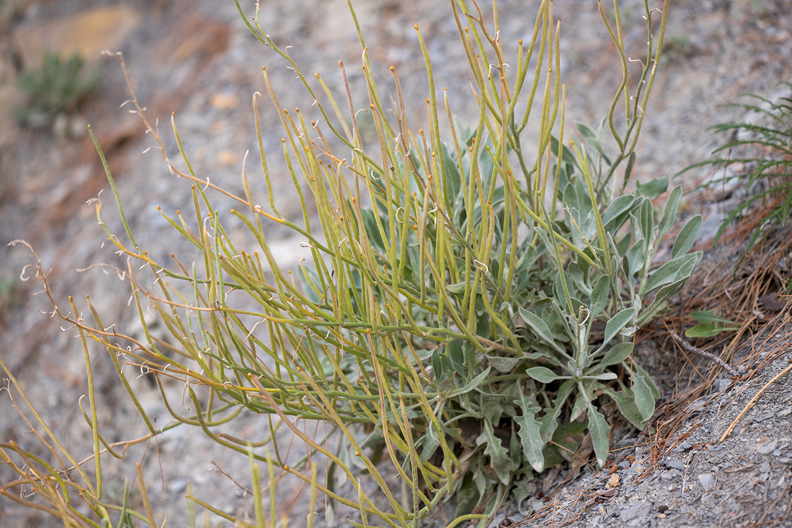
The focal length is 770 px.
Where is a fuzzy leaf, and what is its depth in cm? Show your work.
Position in the image: (531, 432)
Edge pixels: (524, 394), (537, 471)
Size in pixels = √((537 − 524)² + (471 − 394)²) = 78 px
Actual size ≈ 6.3 cm
Depth = focal length × actual size ÷ size in pixels = 770 × 6.3 ÷ 78 = 62.2 cm
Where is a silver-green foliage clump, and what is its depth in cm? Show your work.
Position in the image: (56, 87)
Edge pixels: (17, 113), (94, 68)
Size in pixels = √((94 − 17)² + (113 − 68)²) = 89 px
Actual size ≈ 16.3 cm
Depth = focal length × actual size ÷ size in pixels = 770 × 16.3 ÷ 89 = 141.0 cm
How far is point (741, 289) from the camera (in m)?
0.675
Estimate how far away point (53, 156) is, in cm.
139.7
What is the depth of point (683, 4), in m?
0.999
